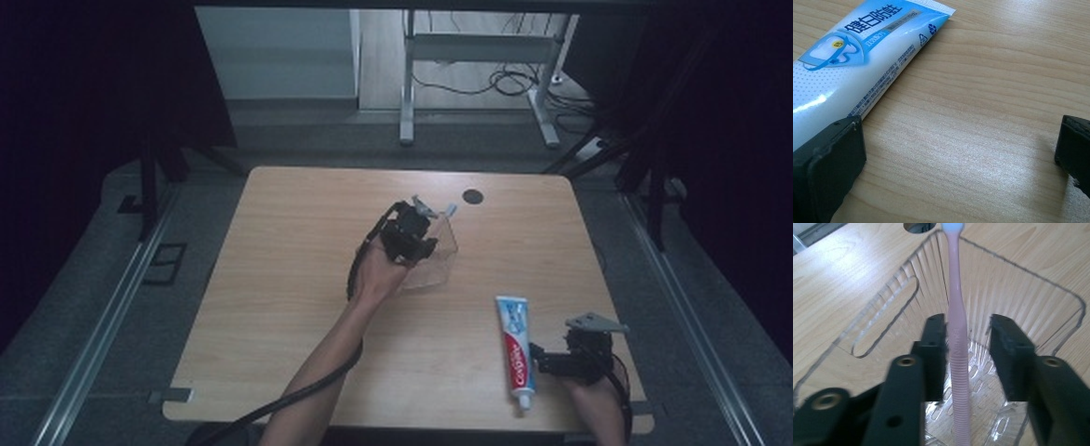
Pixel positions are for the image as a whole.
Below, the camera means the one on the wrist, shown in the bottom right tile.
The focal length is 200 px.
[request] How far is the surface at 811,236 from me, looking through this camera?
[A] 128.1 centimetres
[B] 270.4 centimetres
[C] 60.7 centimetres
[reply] A
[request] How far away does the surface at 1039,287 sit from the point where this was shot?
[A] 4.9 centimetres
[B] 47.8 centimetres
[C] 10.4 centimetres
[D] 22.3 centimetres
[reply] C
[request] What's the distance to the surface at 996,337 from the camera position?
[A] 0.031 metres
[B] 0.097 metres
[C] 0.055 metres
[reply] B
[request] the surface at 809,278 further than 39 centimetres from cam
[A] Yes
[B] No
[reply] B
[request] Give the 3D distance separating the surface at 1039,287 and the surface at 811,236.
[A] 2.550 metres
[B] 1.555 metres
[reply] B
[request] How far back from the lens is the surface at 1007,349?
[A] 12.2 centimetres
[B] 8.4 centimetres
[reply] B
